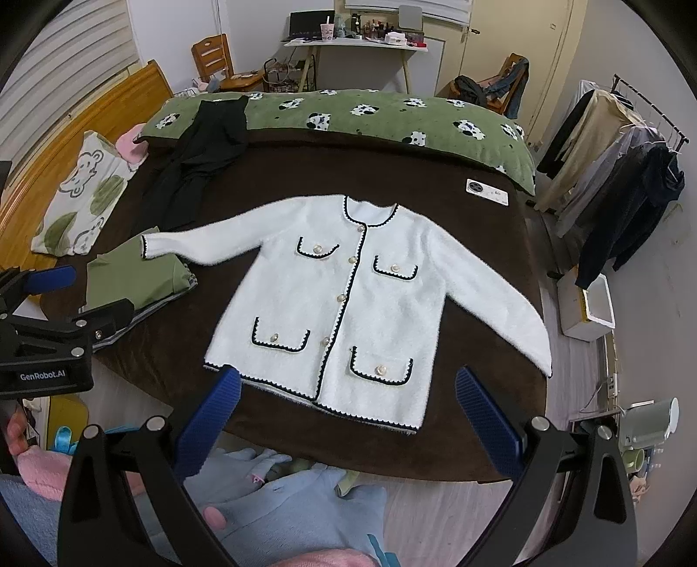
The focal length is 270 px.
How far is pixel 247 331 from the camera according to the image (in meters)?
0.547

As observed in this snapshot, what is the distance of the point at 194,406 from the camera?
0.076 metres

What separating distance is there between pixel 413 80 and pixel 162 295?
226.0 cm

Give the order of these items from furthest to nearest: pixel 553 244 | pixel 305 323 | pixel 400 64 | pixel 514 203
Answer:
pixel 400 64, pixel 553 244, pixel 514 203, pixel 305 323

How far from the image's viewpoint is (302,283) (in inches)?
24.04

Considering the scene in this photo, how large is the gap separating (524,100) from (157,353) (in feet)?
9.300

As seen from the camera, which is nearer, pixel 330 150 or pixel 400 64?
pixel 330 150

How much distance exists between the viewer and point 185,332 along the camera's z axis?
556 millimetres

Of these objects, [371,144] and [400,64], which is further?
[400,64]

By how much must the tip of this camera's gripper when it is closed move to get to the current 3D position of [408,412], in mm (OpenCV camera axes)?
(115, 198, 329)

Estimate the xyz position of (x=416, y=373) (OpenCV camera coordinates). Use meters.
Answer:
(0.137, 0.167, 0.502)

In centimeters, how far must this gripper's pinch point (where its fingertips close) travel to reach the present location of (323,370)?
39.5

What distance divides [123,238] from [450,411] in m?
1.160

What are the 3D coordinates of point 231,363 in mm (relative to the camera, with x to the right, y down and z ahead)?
(-246, 156, 508)

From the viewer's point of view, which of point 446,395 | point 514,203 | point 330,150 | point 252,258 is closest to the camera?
point 446,395

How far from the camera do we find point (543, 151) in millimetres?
1031

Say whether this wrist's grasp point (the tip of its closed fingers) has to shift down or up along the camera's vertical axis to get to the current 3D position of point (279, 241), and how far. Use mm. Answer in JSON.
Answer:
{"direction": "up", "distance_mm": 162}

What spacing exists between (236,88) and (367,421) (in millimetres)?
2178

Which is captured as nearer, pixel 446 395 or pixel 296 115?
pixel 446 395

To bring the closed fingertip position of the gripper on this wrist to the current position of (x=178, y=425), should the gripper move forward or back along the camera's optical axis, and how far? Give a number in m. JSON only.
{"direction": "back", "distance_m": 0.064}

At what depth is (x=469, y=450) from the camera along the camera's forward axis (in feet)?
1.415

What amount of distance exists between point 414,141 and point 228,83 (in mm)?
1730

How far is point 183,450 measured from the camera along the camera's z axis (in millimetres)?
60

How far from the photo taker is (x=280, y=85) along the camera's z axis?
1.610 metres

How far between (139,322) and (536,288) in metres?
1.110

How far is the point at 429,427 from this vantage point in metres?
0.458

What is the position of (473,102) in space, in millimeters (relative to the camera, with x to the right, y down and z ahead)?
(859, -1279, 1333)
